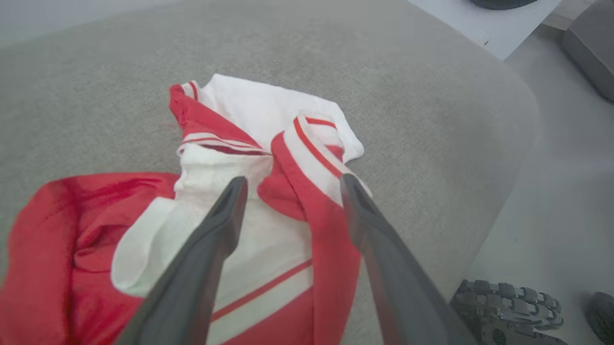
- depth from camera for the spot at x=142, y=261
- 11.4 cm or so.
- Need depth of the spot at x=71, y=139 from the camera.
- 18.1 cm from the camera.
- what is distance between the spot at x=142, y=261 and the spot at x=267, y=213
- Looks like 6.8 cm.
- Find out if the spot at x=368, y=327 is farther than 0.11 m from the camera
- Yes
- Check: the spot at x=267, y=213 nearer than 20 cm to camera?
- Yes
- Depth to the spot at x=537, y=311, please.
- The spot at x=537, y=311 sits about 34.7 cm away.
